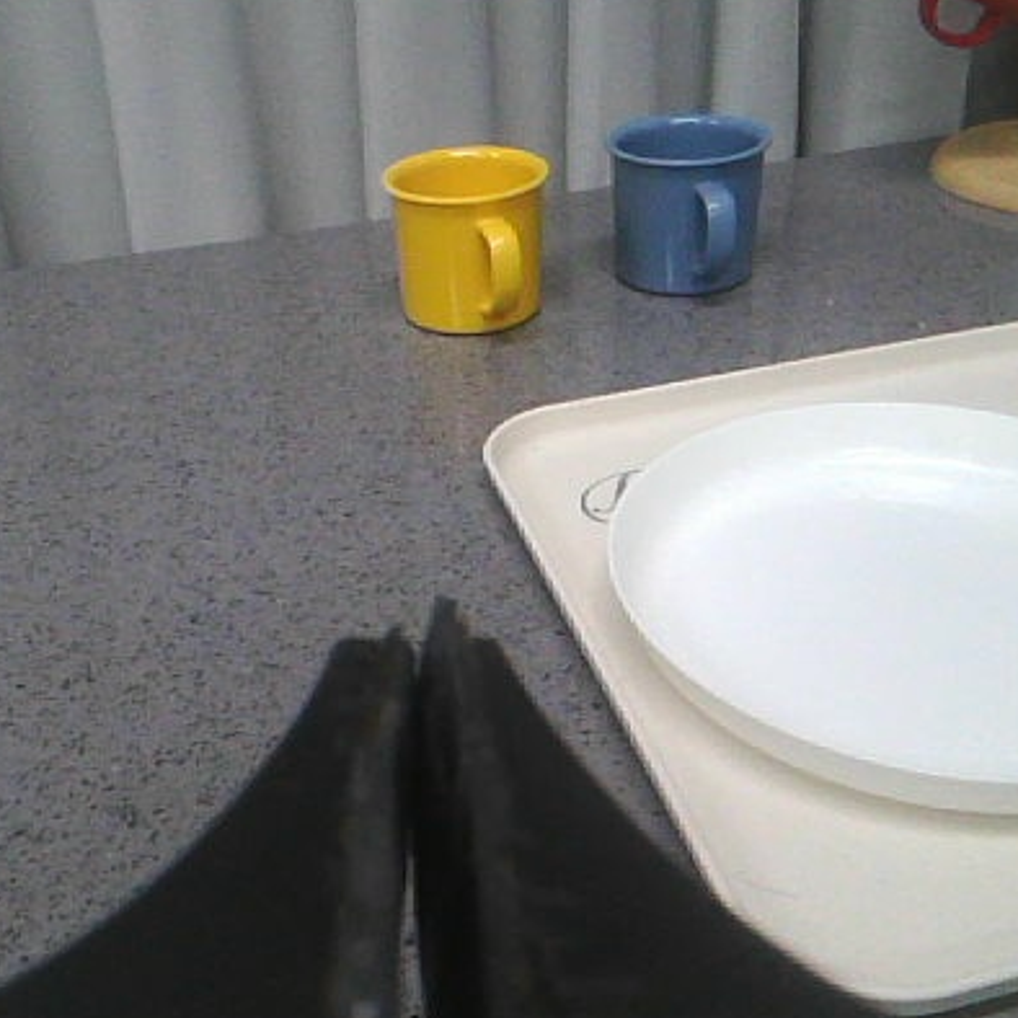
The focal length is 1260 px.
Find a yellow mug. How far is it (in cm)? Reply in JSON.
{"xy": [463, 200], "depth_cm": 55.9}
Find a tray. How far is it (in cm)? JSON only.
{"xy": [928, 910], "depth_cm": 29.4}
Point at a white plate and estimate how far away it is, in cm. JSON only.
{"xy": [952, 608], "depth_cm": 38.7}
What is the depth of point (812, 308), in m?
0.596
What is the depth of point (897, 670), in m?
0.364
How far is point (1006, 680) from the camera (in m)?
0.356
